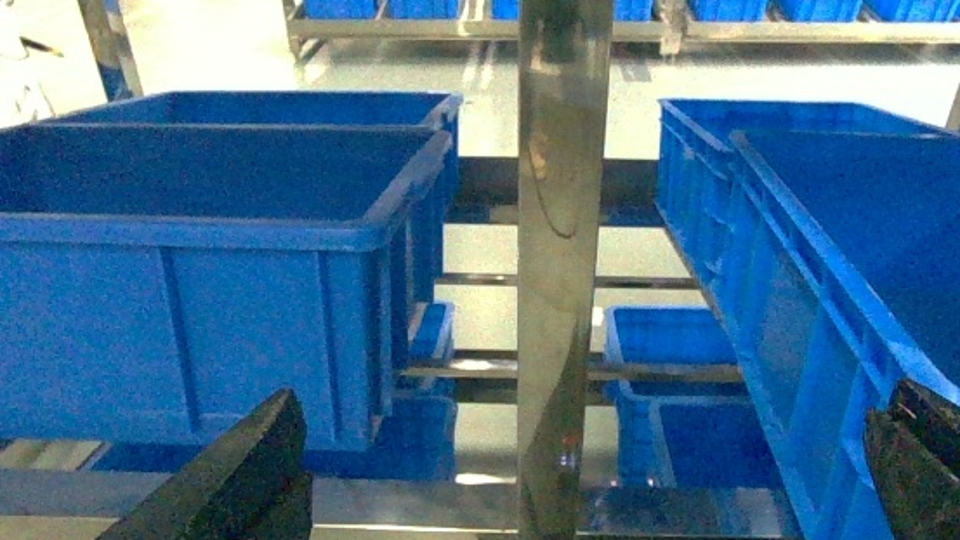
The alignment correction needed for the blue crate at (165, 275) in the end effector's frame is 24.1 centimeters to the left and 17.3 centimeters down.
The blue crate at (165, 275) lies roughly 41.8 centimeters from the fingertips.
